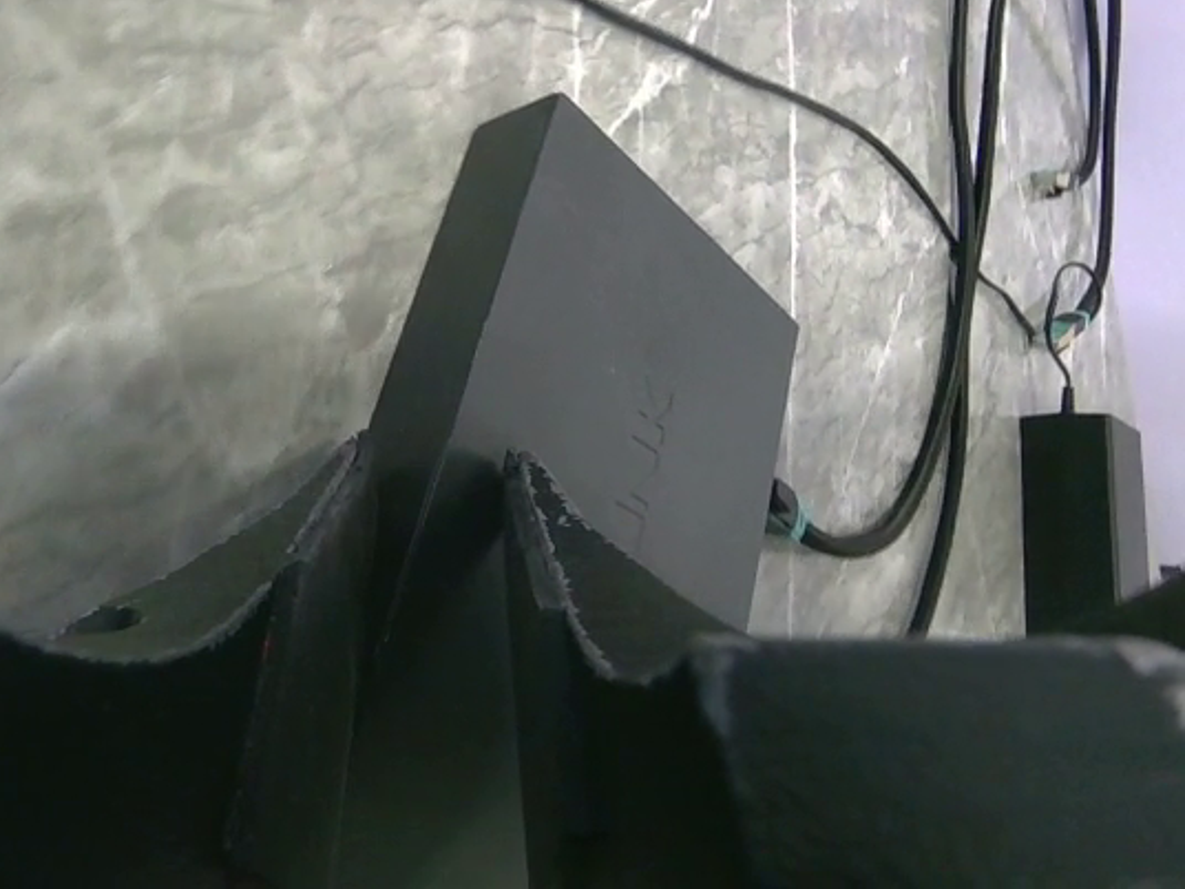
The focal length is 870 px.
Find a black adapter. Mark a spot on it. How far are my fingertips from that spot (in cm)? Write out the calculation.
Where the fingertips would meet: at (440, 467), depth ≈ 14.9 cm
Black adapter: at (1084, 485), depth ≈ 38.5 cm
Ahead = object depth - fingertip depth = 38.5 - 14.9 = 23.6 cm
Right of the fingertips ≈ 28.1 cm
Down from the fingertips ≈ 3.7 cm
Distance = √(ahead² + right² + down²) = √(23.6² + 28.1² + 3.7²) = 36.9 cm
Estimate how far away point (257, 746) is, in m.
0.069
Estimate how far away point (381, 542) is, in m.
0.142
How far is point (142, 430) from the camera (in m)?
0.135
